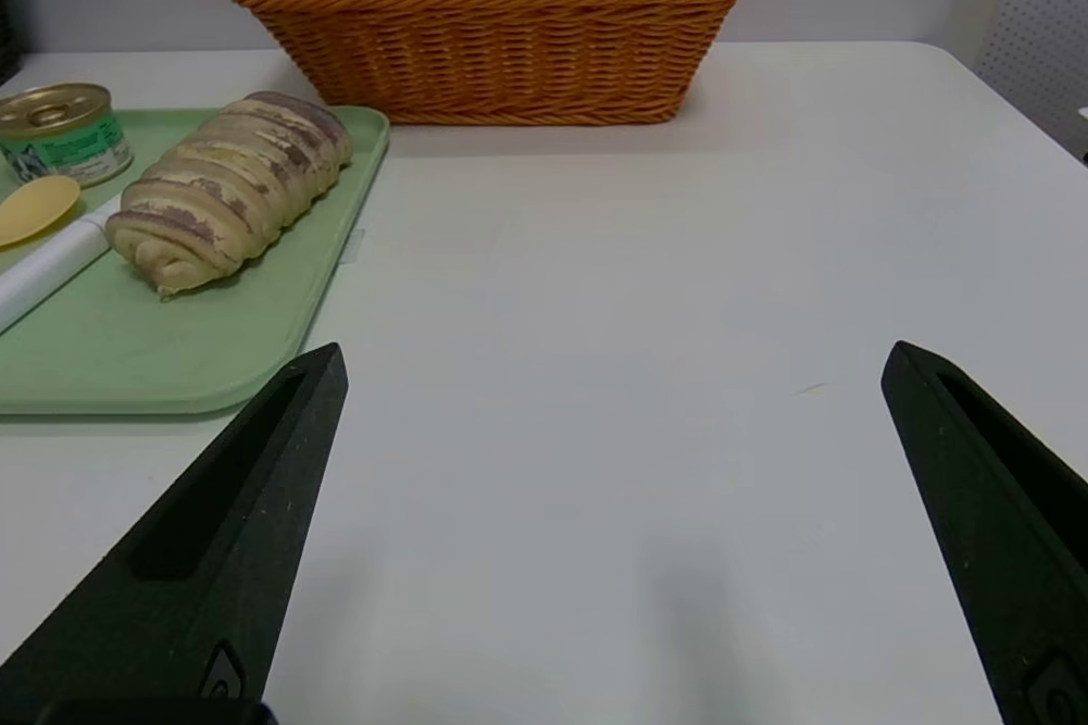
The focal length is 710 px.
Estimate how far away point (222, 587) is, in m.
0.079
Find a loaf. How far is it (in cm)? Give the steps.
Location: (226, 189)
Edges: (184, 137), (276, 240)
Size in the image = sqrt((276 - 184)^2 + (240 - 137)^2) = 138 px
Actual size: about 6.6 cm
Distance from the camera = focal length * actual size / size in the image = 710 * 6.6 / 138 = 34.0 cm
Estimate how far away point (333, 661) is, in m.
0.186
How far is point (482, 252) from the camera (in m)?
0.332
